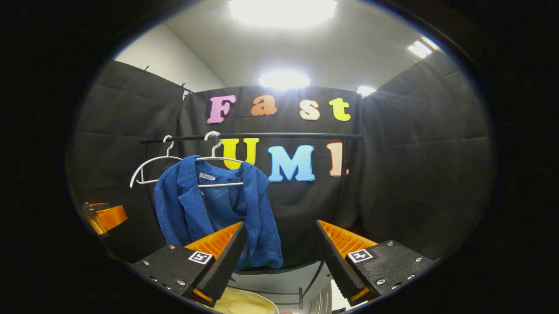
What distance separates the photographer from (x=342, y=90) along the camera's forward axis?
3.756 feet

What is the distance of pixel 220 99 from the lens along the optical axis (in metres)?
1.14

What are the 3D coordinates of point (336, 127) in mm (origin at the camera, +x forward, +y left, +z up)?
(1083, -467, 311)

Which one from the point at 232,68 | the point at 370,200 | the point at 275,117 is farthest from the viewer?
the point at 232,68

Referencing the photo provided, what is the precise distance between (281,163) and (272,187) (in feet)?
0.72

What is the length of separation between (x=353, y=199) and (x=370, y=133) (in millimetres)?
643

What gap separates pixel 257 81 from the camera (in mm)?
2611

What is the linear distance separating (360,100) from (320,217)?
128.3 centimetres

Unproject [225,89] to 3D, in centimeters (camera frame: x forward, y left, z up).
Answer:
(114.9, 55.3, 80.3)

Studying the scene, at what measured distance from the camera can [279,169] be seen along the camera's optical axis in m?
1.07

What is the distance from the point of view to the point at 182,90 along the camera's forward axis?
1.07m

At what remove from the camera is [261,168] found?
1.08m

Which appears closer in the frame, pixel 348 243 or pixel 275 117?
pixel 348 243

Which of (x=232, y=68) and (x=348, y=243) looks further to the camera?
(x=232, y=68)

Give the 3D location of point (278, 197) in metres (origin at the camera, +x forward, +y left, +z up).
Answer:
(1.047, 0.020, -0.328)

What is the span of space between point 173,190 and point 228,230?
309 millimetres

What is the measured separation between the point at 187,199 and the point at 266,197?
0.29 meters

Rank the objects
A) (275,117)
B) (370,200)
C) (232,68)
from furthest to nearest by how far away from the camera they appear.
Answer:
1. (232,68)
2. (275,117)
3. (370,200)

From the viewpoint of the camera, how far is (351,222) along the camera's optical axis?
3.305ft

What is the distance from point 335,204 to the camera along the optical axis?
102.6cm

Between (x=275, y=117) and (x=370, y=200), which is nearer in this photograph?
(x=370, y=200)

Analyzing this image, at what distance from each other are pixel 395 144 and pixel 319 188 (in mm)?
686

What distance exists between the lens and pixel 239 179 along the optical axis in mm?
476
